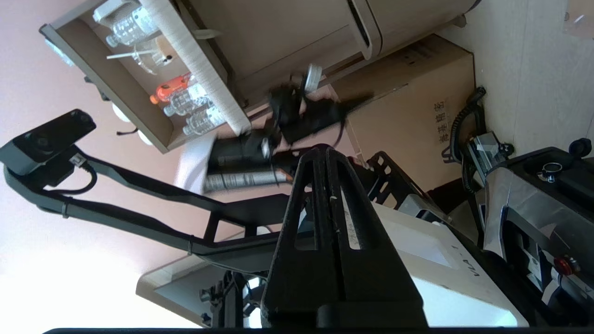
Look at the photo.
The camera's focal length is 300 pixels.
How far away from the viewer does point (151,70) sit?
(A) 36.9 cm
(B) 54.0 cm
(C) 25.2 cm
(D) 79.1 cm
(D)
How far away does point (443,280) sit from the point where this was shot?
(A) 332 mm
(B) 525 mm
(A)
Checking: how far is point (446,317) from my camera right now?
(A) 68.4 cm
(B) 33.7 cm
(B)
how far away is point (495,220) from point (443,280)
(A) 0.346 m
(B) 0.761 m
(A)
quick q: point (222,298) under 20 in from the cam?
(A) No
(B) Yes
(A)
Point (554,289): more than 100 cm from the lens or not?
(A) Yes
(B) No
(B)
